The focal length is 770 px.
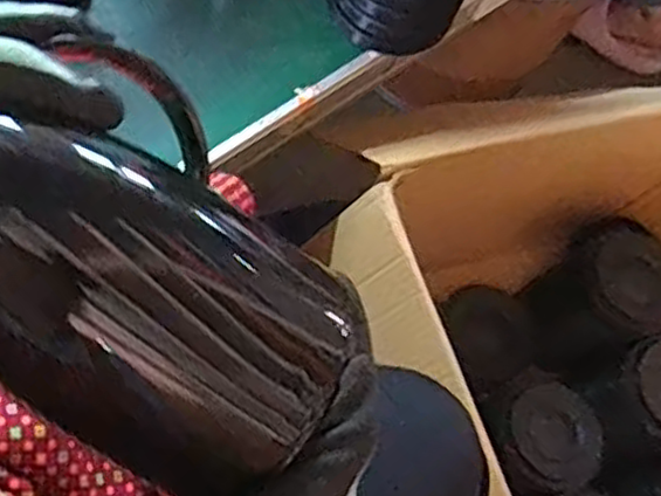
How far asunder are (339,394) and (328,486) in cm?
3.6

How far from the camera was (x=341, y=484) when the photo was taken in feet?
1.024

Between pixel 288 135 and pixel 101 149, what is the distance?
596mm

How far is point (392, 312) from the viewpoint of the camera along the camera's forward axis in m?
0.750

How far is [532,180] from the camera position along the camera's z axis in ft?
3.586

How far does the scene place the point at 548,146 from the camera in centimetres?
106.8

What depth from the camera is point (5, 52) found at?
0.281 metres

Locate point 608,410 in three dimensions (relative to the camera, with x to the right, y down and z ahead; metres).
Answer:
(0.324, 0.195, 1.013)

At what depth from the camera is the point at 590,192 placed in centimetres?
109.6

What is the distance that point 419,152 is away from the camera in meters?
0.793

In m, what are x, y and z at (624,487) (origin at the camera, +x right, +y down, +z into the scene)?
(0.343, 0.288, 1.021)

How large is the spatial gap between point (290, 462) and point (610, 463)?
814mm

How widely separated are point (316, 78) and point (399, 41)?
0.088 metres

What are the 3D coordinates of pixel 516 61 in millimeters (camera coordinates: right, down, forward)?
(353, -368, 1621)

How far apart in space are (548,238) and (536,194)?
7.1 cm

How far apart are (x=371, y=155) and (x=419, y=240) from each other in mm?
376

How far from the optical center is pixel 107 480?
1.631ft

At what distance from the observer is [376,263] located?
0.765m
